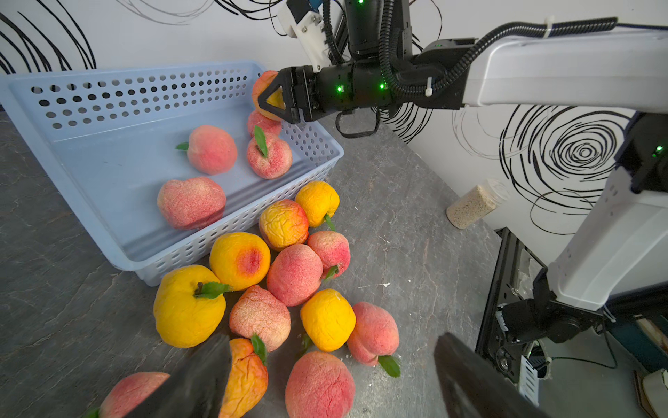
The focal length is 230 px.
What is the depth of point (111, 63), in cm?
38.9
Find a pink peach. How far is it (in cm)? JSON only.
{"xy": [191, 201], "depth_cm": 28.1}
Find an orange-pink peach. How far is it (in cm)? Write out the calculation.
Position in the image: (258, 315)
Edge pixels: (235, 303), (289, 332)
Span in pixels = √((289 − 235)² + (332 − 303)²) = 61 px
Actual span ≈ 6.7 cm
Depth = focal length × actual span ÷ span in pixels = 230 × 6.7 ÷ 61 = 25.3 cm
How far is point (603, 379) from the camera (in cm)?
51.7
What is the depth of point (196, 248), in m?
0.272
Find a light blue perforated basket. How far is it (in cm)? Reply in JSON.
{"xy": [103, 125], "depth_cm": 33.4}
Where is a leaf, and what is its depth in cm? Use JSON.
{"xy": [388, 362], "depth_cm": 27.3}
